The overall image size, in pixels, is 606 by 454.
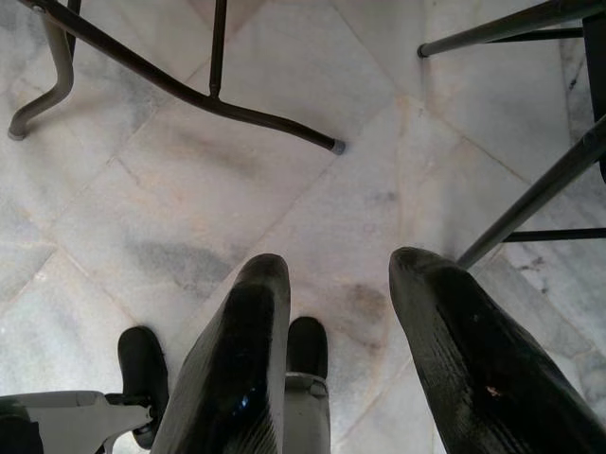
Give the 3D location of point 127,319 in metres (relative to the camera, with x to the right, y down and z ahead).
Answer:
(-0.306, 0.164, 0.661)

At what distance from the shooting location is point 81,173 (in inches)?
28.07

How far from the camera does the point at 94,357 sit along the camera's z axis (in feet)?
2.15

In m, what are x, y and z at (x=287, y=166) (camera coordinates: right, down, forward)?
(-0.029, -0.104, 0.689)

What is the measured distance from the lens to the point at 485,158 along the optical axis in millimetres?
675

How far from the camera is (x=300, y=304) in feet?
2.13

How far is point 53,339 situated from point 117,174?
31.0cm

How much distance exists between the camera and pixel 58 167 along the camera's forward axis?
718mm

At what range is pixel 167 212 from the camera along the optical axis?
2.260 ft

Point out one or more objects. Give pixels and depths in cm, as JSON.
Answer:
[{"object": "floor", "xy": [285, 189], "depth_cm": 68.2}]

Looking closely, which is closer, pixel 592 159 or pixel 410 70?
pixel 592 159

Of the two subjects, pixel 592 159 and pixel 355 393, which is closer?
pixel 592 159

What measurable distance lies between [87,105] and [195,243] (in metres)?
0.35

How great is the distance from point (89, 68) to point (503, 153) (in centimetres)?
80.1

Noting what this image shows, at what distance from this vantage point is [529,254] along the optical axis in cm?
64.6

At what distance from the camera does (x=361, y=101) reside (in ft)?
2.31

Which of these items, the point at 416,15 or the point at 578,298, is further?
the point at 416,15

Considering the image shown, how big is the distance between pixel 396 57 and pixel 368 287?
0.43 meters
